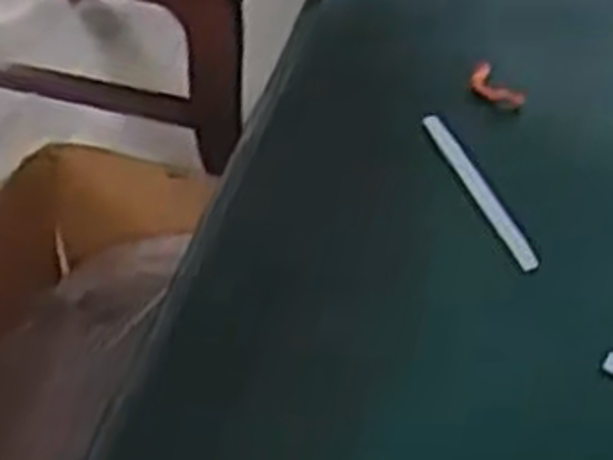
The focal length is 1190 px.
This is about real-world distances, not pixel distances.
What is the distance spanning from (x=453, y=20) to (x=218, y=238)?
178 millimetres

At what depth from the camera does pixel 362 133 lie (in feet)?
1.826

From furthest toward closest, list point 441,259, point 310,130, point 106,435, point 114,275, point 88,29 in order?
point 88,29
point 114,275
point 310,130
point 441,259
point 106,435

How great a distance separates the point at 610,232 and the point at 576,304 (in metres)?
0.041

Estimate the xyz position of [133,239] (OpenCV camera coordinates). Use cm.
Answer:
(-14.5, 0.8, 99.9)

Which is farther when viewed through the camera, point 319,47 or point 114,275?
point 114,275

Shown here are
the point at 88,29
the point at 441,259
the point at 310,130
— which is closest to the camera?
the point at 441,259

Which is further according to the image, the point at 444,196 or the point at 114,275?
the point at 114,275

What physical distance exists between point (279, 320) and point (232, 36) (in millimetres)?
706

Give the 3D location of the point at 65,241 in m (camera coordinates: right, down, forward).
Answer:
(-0.208, 0.010, 1.029)

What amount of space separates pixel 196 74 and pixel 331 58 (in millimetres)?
652

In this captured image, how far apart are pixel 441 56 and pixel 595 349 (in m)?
0.175

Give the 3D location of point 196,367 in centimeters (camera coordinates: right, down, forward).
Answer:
(-4.3, 5.4, 46.6)

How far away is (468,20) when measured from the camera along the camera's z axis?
1.965ft

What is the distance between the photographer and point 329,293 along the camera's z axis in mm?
491

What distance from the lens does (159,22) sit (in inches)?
61.09

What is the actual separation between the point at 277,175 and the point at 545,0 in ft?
0.586

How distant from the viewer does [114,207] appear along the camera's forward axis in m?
0.984

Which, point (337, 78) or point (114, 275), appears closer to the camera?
point (337, 78)

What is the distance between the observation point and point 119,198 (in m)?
0.979

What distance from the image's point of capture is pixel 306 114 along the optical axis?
56.9cm

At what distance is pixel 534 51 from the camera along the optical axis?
0.596 metres

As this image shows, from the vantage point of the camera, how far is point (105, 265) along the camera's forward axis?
3.338 feet
